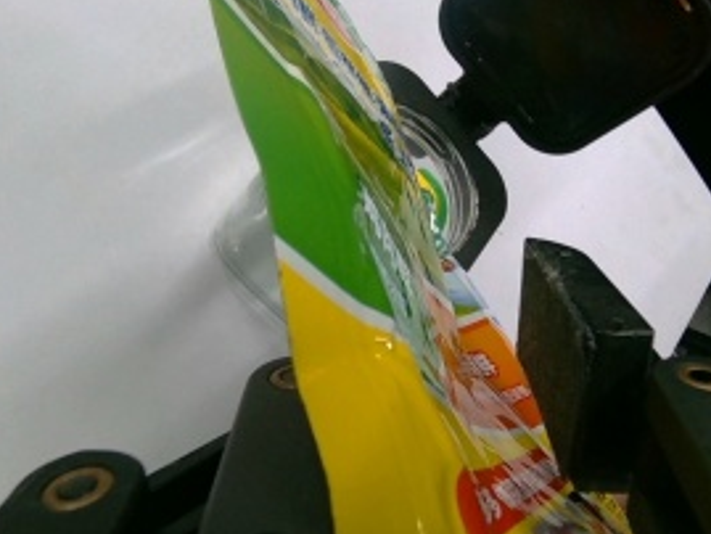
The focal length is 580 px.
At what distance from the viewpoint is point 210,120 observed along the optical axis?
0.842 ft

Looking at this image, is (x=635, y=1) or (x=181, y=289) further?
(x=181, y=289)

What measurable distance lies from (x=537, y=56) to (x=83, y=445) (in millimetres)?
206

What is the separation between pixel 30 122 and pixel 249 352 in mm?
118

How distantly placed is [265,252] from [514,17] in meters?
0.133

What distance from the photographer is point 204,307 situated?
23.5 centimetres

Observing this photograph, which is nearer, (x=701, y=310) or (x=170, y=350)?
(x=170, y=350)

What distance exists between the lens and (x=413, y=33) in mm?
326

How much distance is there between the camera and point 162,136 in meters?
0.245

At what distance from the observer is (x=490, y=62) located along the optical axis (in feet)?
0.663

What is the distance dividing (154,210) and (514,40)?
0.494ft

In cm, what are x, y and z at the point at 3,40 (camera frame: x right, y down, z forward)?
(-13.0, -8.4, 22.7)

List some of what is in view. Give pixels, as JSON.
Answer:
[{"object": "bag", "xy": [374, 400]}]

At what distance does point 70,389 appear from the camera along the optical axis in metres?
0.207

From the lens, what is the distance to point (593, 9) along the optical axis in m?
0.175

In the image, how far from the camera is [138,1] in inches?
10.04

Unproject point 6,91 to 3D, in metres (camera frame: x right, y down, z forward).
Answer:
(-0.128, -0.064, 0.223)

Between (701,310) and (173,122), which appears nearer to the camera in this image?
(173,122)
